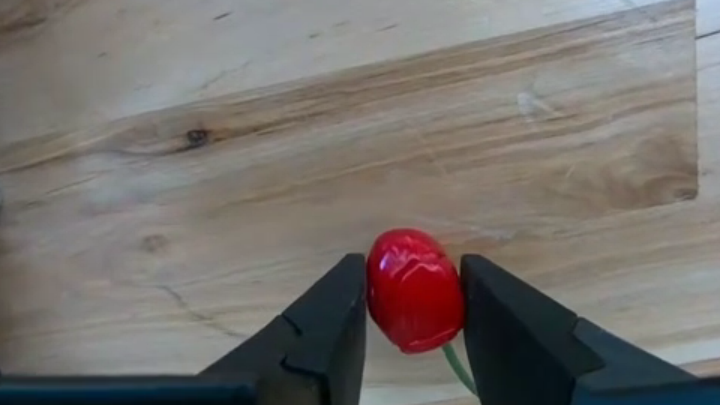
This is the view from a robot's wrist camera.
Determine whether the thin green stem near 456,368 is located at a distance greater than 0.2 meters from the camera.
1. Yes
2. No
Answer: 2
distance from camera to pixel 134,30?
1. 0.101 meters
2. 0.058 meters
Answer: 1
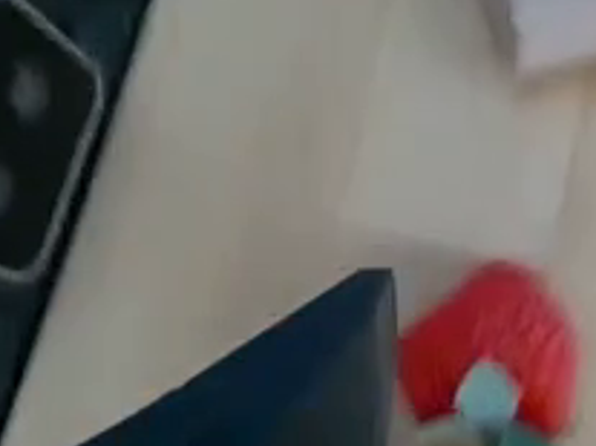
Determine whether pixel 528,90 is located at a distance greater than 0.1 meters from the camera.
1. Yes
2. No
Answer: 1
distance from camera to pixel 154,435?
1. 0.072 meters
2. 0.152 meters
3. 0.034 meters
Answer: 1
